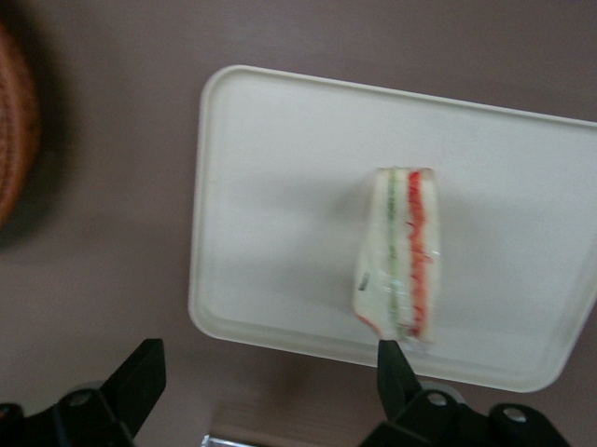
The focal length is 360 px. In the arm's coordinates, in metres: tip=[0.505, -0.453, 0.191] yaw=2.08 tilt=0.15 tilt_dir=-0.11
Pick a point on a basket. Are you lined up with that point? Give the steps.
Basket: at (14, 131)
Where the gripper would land: (304, 226)
Gap right in the picture ≈ -0.219 m
Gap up in the picture ≈ 0.091 m
Picture right, in the arm's axes = (cos(yaw), sin(yaw)) = (cos(2.08), sin(2.08)) = (-0.487, 0.873)
Picture up, in the arm's axes = (-sin(yaw), cos(yaw)) = (-0.873, -0.487)
Move = gap right × picture right + gap up × picture up = -0.219 × (-0.487, 0.873) + 0.091 × (-0.873, -0.487) = (0.027, -0.236) m
Target = tip + move = (0.505, -0.453) + (0.027, -0.236) = (0.532, -0.689) m
Distance to move = √(0.027² + (-0.236)²) = 0.238 m
Lined up (within 0.02 m)? 0.238 ≥ 0.02, so no
